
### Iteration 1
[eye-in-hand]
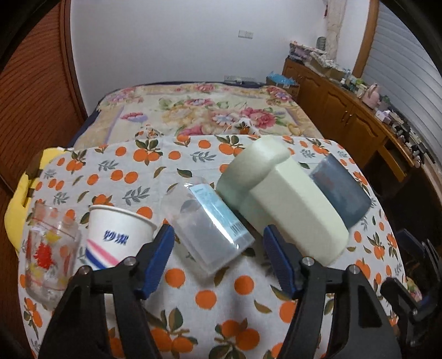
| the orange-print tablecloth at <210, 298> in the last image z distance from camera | 138 millimeters |
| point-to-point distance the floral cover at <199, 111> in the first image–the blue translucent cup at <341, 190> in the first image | 803 millimeters |

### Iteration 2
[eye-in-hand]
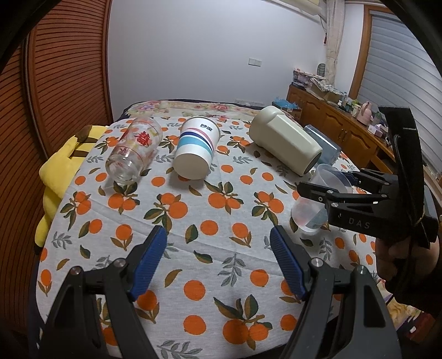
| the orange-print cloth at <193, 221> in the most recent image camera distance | 197 millimeters |
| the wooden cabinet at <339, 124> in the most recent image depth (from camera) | 1273 millimeters |
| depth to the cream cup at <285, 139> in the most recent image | 273 millimeters |
